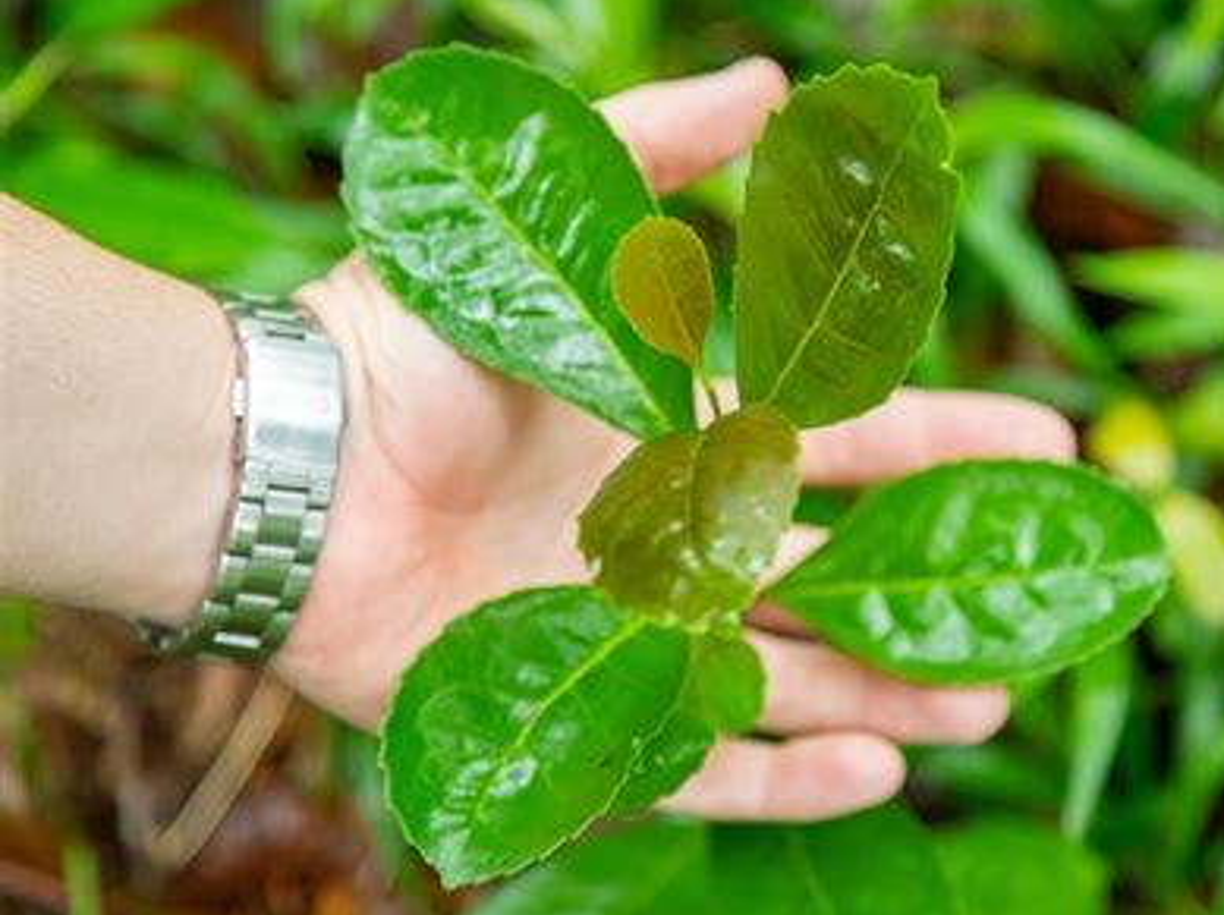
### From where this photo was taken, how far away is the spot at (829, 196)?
58 centimeters

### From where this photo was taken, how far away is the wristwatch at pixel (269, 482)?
71 centimeters

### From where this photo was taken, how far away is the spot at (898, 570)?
70 centimeters

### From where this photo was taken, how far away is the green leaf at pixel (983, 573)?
70 centimeters

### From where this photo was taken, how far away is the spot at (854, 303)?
59 centimeters

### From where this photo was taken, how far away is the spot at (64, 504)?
70 centimeters

